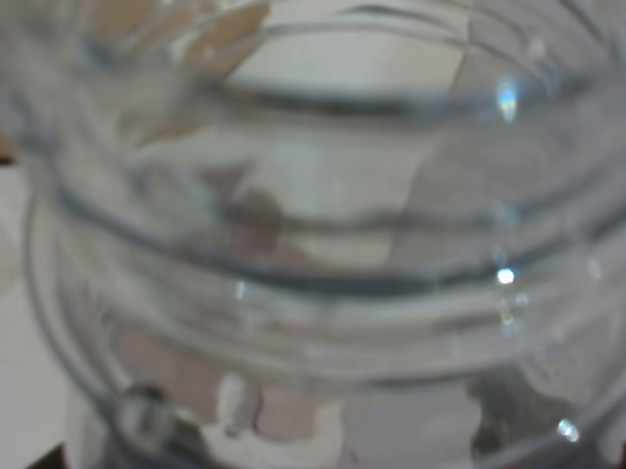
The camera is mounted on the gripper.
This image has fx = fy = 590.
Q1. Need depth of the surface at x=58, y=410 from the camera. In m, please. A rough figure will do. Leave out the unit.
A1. 0.30

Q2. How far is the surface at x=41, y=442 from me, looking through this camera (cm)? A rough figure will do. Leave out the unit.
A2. 30

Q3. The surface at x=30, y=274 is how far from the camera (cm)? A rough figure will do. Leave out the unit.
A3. 24

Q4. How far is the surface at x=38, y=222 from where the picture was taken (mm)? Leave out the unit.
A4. 232

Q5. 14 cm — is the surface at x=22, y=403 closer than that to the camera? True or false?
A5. false

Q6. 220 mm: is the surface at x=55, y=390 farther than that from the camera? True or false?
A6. true

